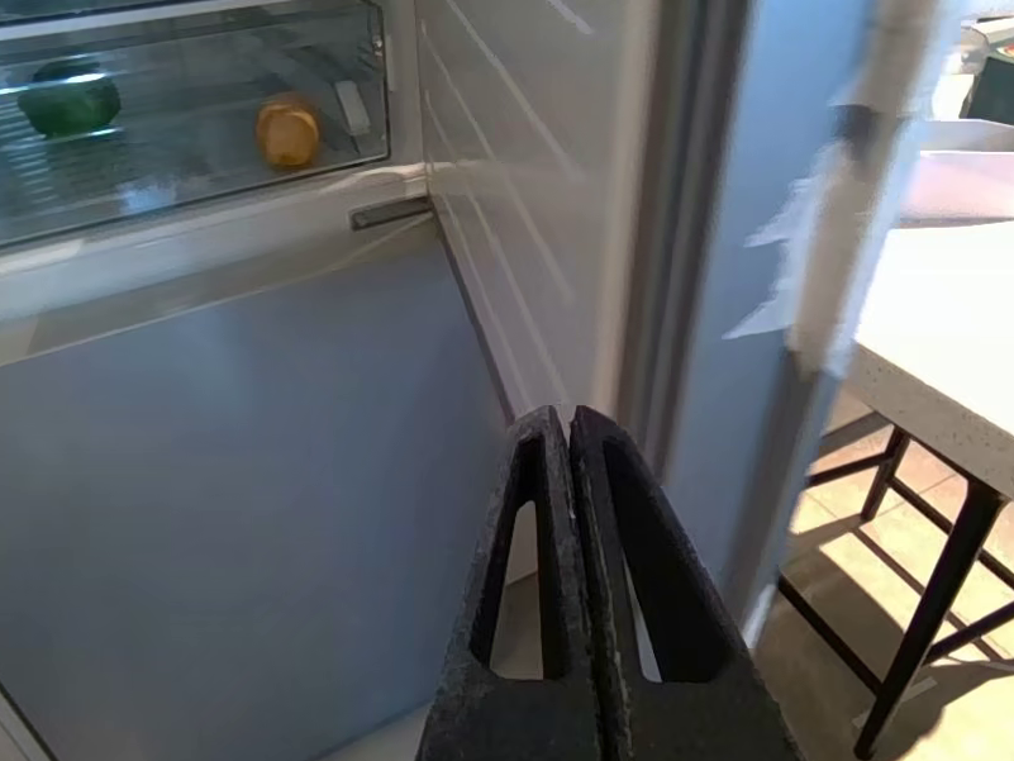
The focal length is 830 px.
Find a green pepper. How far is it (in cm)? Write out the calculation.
Pixel: (70, 109)
Opposite edges: (39, 131), (99, 71)
Apparent span = sqrt((99 - 39)^2 + (131 - 71)^2) = 85 px
Actual span: about 7.0 cm
Distance = focal length * actual span / apparent span = 830 * 7.0 / 85 = 68.4 cm
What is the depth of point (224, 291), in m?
0.758
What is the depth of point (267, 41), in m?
0.747
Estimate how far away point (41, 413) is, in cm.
71.7
